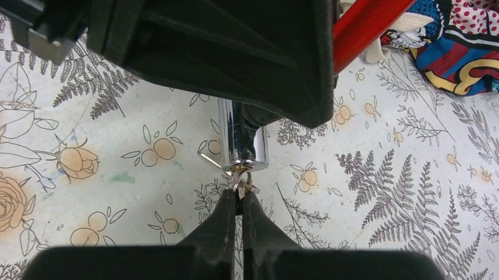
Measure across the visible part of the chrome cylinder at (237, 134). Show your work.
Physical size ≈ 2.3 cm
Edge pixels: (220, 135), (266, 133)
Apparent size = √((266 − 220)² + (135 − 133)²) = 46 px
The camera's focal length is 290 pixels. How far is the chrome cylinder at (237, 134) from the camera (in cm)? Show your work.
Distance from the camera = focal length × physical size ÷ apparent size = 290 × 2.3 ÷ 46 = 14.5 cm
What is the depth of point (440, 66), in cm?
23.0
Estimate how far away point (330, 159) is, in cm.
19.9
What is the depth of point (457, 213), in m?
0.228
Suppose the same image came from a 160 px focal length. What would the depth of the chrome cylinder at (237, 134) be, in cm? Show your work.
Distance from the camera = focal length × physical size ÷ apparent size = 160 × 2.3 ÷ 46 = 8.0 cm
